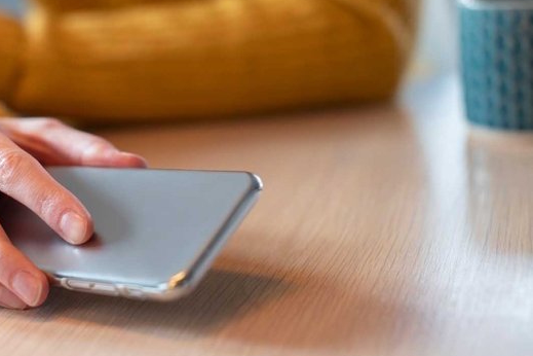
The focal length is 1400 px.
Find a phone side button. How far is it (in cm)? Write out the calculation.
Location: (91, 287)
Edges: (65, 282), (118, 291)
Span in the image = √((118 - 65)² + (291 - 282)²) = 54 px
True span ≈ 2.5 cm
Distance from the camera = focal length × true span / span in the image = 1400 × 2.5 / 54 = 64.8 cm
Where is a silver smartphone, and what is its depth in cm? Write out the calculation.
Location: (138, 228)
Edges: (16, 245), (249, 210)
Span in the image = √((249 - 16)² + (245 - 210)²) = 236 px
True span ≈ 11.2 cm
Distance from the camera = focal length × true span / span in the image = 1400 × 11.2 / 236 = 66.4 cm
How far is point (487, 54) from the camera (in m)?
0.921
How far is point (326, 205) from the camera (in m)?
0.806
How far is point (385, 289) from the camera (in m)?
0.672
